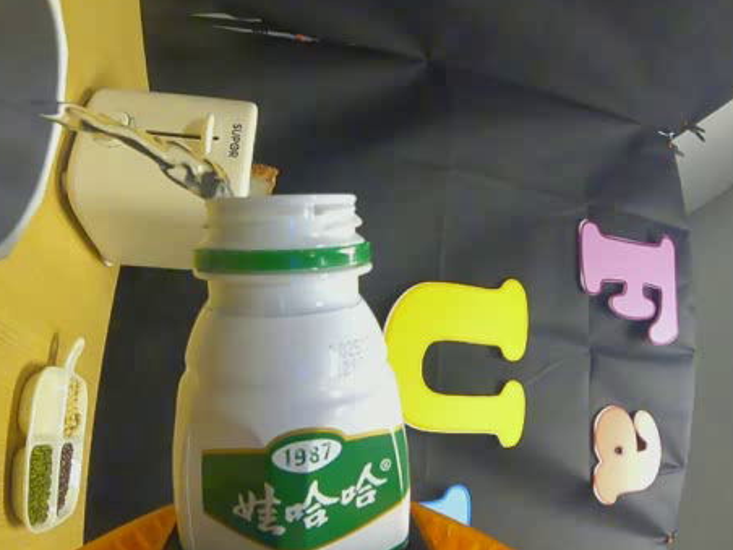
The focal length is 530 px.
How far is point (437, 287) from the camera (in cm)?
102.9
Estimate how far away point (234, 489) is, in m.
0.10
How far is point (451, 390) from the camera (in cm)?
96.2
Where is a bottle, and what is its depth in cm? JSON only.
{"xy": [294, 502], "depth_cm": 10.0}
